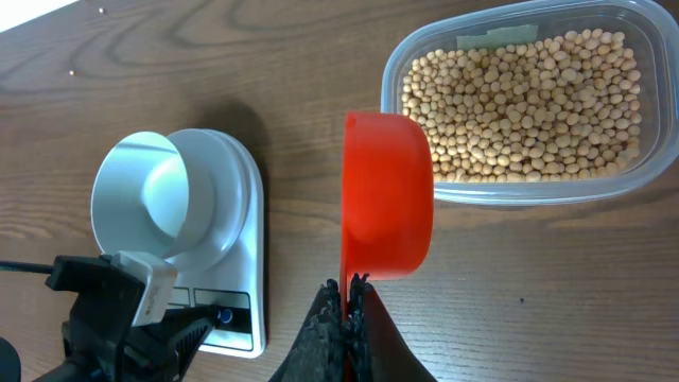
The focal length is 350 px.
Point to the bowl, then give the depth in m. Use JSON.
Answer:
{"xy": [159, 196], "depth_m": 0.344}

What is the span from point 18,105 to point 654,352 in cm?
80.8

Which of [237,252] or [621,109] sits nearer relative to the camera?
[621,109]

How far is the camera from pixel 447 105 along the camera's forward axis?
0.759ft

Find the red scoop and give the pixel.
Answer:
(387,196)

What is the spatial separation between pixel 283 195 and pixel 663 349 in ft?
0.99

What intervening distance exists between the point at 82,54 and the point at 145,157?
292mm

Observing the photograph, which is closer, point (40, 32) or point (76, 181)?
point (76, 181)

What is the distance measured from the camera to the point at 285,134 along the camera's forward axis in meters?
0.34

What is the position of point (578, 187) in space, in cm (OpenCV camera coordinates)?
(13.4, -0.1, 18.9)

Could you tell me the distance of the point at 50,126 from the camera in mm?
498

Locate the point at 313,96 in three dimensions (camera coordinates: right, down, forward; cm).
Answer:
(-2.2, -9.1, 33.6)

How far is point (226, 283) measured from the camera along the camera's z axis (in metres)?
0.33

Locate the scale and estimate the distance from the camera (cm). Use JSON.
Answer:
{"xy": [239, 308], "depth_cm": 31.9}

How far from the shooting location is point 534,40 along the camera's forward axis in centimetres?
22.0

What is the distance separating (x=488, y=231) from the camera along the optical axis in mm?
265

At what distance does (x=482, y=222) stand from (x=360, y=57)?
183 mm

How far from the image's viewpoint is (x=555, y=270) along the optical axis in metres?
0.24

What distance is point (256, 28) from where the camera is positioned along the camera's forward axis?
1.222 feet

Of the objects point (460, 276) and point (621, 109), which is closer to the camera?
point (621, 109)
